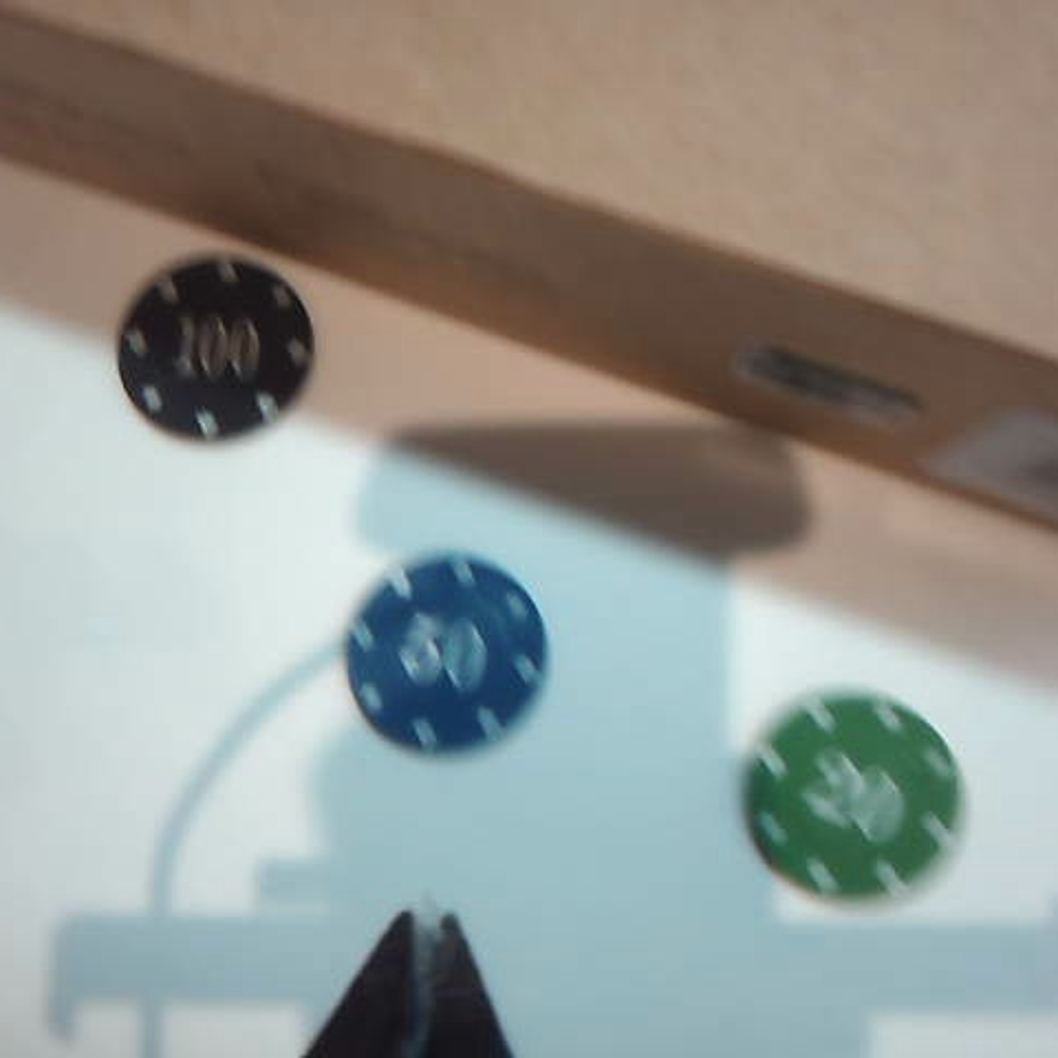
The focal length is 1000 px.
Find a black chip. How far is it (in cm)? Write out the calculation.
Position in the image: (214, 336)
Opposite edges: (121, 379), (307, 317)
Apparent size = sqrt((307 - 121)^2 + (379 - 317)^2) = 196 px
Physical size: about 3.9 cm
Depth = focal length * physical size / apparent size = 1000 * 3.9 / 196 = 19.9 cm
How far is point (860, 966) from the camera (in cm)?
18.5
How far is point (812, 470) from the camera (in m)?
0.194
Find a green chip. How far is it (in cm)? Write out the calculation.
Position in the image: (851, 781)
Opposite edges: (778, 872), (927, 723)
Apparent size = sqrt((927 - 778)^2 + (872 - 723)^2) = 211 px
Physical size: about 3.9 cm
Depth = focal length * physical size / apparent size = 1000 * 3.9 / 211 = 18.5 cm
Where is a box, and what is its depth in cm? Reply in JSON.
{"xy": [895, 232], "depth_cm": 13.0}
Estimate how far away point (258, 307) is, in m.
0.201
